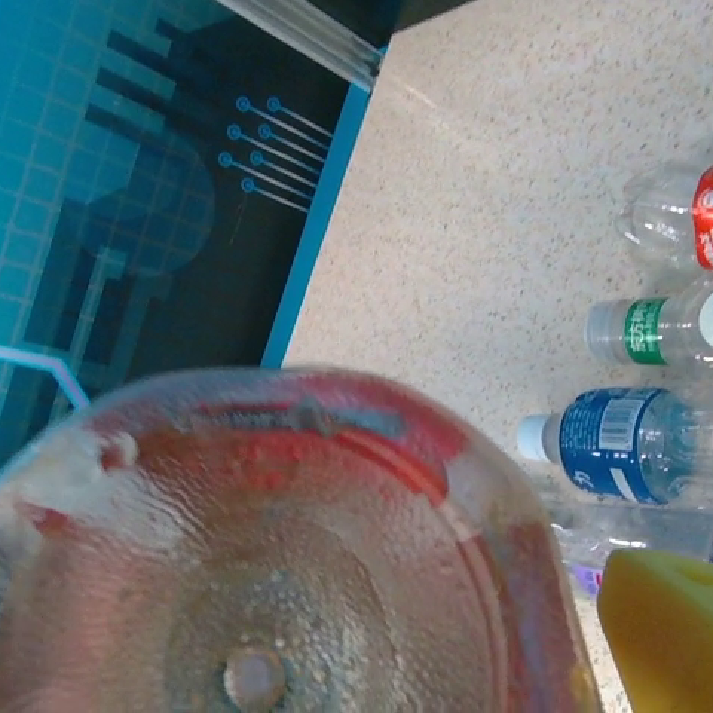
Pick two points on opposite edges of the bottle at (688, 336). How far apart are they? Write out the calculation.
Physical size ~ 4.3 cm
Endpoints: (688, 287), (689, 367)
Size in the image = sqrt((689 - 688)**2 + (367 - 287)**2) = 80 px
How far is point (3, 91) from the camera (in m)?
0.61
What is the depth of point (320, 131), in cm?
79.3
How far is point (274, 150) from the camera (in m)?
0.77
